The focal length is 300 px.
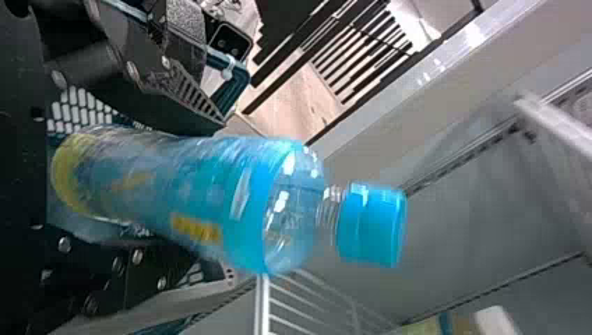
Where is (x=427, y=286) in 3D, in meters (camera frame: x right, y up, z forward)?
(0.162, -0.154, 0.385)

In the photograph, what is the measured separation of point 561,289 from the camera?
1.313ft

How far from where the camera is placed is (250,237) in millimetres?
111

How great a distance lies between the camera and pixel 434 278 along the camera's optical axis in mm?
376

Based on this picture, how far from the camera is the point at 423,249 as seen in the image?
0.343 meters

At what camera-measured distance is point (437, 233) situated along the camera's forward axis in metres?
0.330

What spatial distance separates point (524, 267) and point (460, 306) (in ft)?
0.317

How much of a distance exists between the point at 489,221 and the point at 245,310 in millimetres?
314

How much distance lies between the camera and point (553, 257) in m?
0.363

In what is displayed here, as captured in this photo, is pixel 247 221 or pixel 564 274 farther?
pixel 564 274

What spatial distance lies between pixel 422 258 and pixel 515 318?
0.211m

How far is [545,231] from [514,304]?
0.479 ft

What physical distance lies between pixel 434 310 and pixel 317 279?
18.7 centimetres

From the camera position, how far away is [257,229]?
11.0 cm

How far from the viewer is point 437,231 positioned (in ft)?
1.077

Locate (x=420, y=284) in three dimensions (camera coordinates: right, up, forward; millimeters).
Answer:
(152, -150, 382)

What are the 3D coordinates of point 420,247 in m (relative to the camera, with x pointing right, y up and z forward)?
(0.136, -0.092, 0.342)

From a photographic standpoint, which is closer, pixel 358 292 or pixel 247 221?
pixel 247 221

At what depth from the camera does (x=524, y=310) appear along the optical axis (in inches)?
16.72
